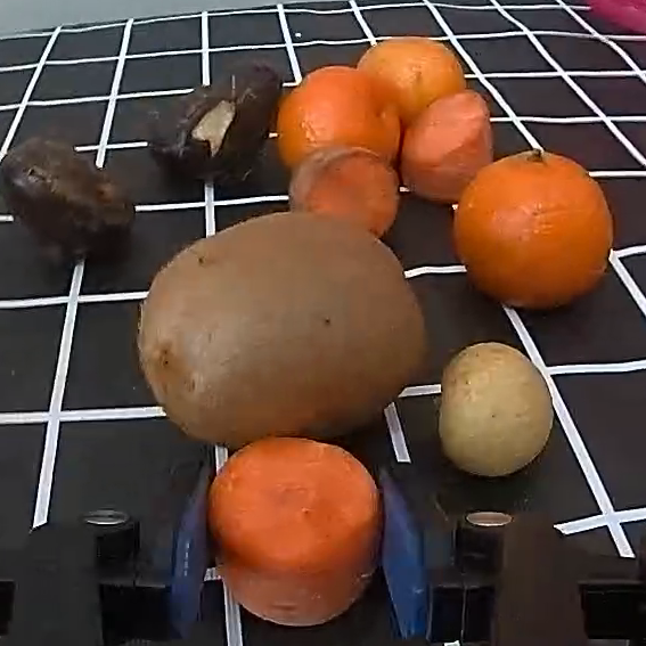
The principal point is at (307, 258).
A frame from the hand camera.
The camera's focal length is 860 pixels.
Q: Assuming the axes x forward, y left, z up, what is the location of the orange carrot chunk in centimetres relative to the camera?
A: (13.1, 0.1, -4.0)
Q: where is the brown kiwi relative to the camera? answer as x, y, z in centimetres, using x forward, y left, z up.
A: (15.5, 0.3, -0.9)
